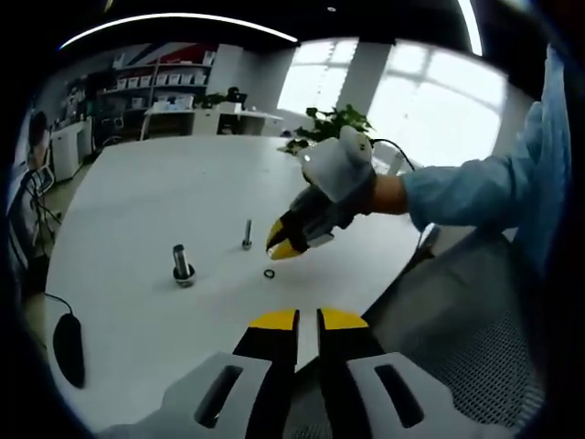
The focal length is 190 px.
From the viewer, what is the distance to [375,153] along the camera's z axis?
238.9cm

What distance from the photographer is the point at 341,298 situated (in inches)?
12.39

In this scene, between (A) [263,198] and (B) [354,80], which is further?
(B) [354,80]

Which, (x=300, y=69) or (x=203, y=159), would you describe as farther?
(x=300, y=69)

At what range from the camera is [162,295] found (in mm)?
213

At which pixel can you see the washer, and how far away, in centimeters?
[270, 273], 31.9 centimeters

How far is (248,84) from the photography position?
4.090 metres

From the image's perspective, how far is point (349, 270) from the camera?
1.255ft

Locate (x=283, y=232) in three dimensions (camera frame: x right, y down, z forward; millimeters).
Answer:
(-29, 15, 279)

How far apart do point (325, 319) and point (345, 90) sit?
3230 mm

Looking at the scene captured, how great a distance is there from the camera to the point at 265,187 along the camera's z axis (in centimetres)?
58.1

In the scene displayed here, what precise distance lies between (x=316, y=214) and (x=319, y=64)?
150.77 inches

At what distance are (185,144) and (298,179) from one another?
1.992 ft

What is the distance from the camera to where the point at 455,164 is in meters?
1.625

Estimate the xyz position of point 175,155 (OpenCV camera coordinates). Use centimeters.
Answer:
(-52.5, -27.3, 62.4)

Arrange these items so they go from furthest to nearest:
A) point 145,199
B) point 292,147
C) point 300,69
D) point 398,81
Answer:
point 300,69, point 398,81, point 292,147, point 145,199

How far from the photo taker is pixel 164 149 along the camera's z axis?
647mm

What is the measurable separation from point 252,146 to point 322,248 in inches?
30.13
